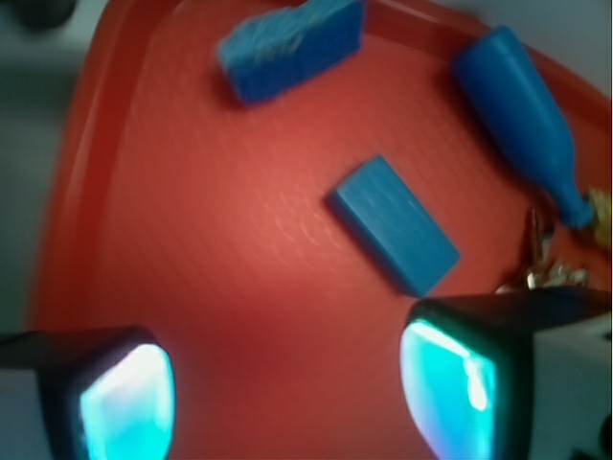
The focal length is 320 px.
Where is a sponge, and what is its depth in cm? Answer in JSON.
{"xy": [291, 47], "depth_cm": 13.0}
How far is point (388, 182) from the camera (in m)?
0.139
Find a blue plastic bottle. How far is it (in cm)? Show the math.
Position in the image: (522, 105)
Endpoints: (501, 150), (562, 113)
Span in the image = sqrt((562 - 501)**2 + (150 - 113)**2) = 71 px
Physical span ~ 3.5 cm
Depth = focal length * physical span / span in the image = 320 * 3.5 / 71 = 15.8 cm
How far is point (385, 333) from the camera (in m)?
0.153
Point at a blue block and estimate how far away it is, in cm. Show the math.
Position in the image: (395, 223)
Endpoints: (350, 175), (439, 281)
Span in the image = sqrt((439 - 350)**2 + (281 - 175)**2) = 138 px
Physical span ~ 6.2 cm
Depth = focal length * physical span / span in the image = 320 * 6.2 / 138 = 14.4 cm
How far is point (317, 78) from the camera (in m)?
0.155
